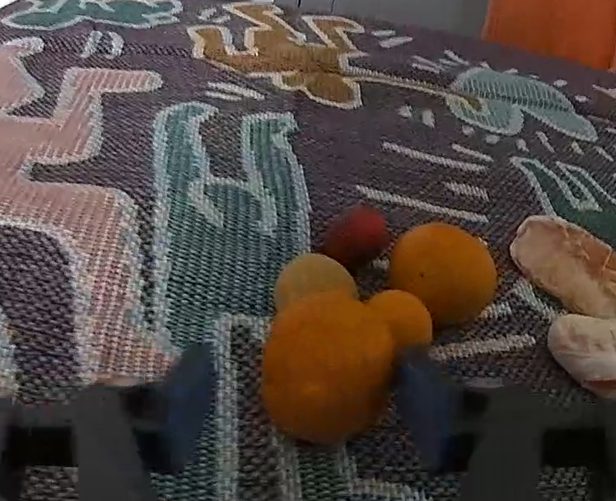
Checking: how far is the spot at (495, 366) from my camera right now?
[A] 14.1 cm [B] 20.3 cm
B
The spot at (497, 205) and the spot at (67, 161): which one is nearer to the camera?
[A] the spot at (67, 161) [B] the spot at (497, 205)
A
Give me the depth of the spot at (604, 187).
[A] 11.3 cm [B] 32.1 cm [C] 54.2 cm [D] 19.0 cm
B
How far is the spot at (310, 204) from where the picture was taken?
[A] 36.0 cm [B] 25.3 cm
B
